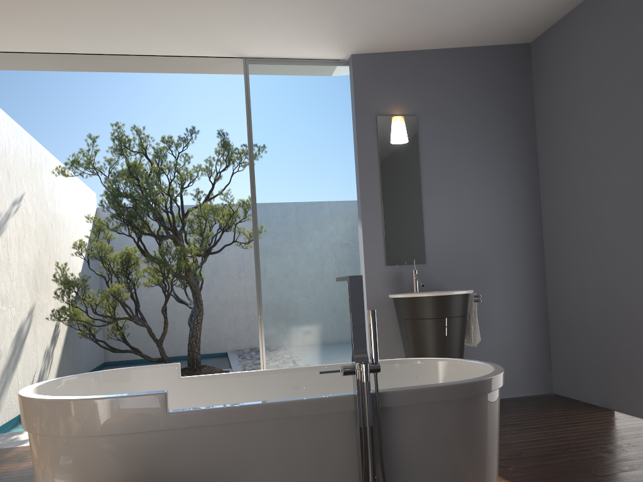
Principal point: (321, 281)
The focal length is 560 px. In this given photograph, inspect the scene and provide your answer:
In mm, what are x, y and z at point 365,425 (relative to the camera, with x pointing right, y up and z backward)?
(163, -533, -2048)

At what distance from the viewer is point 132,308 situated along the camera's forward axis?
997cm

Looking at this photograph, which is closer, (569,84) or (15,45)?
(15,45)

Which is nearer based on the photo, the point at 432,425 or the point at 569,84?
the point at 432,425

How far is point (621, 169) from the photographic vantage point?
3990 millimetres

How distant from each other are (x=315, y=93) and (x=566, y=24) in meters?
2.10

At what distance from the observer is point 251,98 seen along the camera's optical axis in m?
4.60

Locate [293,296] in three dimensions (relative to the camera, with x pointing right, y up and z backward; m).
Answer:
(-0.23, -0.13, -4.63)

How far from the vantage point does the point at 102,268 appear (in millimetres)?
9890

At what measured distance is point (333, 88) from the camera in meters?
4.74

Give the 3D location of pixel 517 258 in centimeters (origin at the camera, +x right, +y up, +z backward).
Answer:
(173, 20, -491)

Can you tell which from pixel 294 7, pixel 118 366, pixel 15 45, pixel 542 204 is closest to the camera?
pixel 294 7

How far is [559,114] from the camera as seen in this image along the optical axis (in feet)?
15.2

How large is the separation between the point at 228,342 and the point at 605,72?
25.4ft

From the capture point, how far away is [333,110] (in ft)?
15.5

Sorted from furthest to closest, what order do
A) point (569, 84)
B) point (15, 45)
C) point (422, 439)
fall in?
point (569, 84) > point (15, 45) > point (422, 439)

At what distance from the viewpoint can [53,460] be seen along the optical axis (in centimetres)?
201

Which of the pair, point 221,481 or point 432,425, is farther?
point 432,425

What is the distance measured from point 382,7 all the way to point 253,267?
22.7 ft

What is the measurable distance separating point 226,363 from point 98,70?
5.37 metres

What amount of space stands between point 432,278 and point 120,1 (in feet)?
10.2

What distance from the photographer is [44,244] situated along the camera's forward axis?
21.7 ft

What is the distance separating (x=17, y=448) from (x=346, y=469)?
10.3ft
